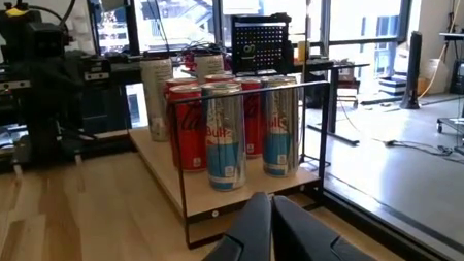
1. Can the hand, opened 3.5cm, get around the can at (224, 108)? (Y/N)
N
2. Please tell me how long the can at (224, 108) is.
13.9cm
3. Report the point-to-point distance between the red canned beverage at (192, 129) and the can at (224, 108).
8.8cm
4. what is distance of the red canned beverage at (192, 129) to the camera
47.9cm
